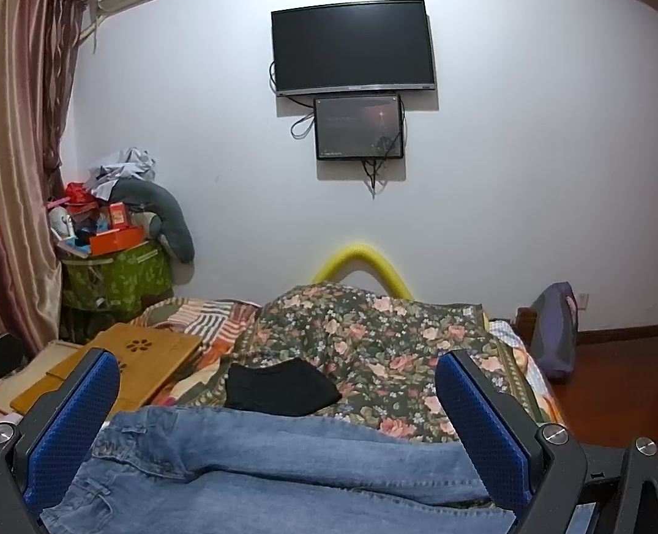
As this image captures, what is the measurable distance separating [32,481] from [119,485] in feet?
1.77

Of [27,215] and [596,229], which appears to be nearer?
[27,215]

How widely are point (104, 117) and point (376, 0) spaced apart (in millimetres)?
1657

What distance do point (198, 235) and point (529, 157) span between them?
1.75 meters

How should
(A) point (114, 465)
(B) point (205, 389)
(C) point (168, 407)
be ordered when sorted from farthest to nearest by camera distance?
(B) point (205, 389) → (C) point (168, 407) → (A) point (114, 465)

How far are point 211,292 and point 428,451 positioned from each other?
1747mm

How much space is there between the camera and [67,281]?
1614 mm

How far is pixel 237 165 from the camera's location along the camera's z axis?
1.81 m

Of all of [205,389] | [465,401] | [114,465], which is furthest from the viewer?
[205,389]

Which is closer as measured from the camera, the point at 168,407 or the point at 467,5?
the point at 168,407

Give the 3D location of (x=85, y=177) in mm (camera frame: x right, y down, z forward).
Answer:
(-1481, -550, 1930)

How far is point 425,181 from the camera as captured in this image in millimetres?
1697

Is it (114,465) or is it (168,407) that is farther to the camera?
(168,407)

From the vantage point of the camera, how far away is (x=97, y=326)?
5.805 ft

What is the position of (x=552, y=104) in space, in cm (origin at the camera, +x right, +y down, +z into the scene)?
(111.2, -75.3, 147.5)

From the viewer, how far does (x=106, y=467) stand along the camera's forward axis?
0.46 meters

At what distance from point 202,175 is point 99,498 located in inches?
67.09

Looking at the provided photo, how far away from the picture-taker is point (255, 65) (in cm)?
164.6

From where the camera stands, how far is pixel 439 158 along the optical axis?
5.425 feet

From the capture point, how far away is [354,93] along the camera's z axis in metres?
1.58

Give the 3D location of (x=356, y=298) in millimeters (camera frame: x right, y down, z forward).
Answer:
(79, 89, 1078)

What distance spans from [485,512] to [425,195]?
4.895 feet

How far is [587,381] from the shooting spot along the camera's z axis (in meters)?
1.46
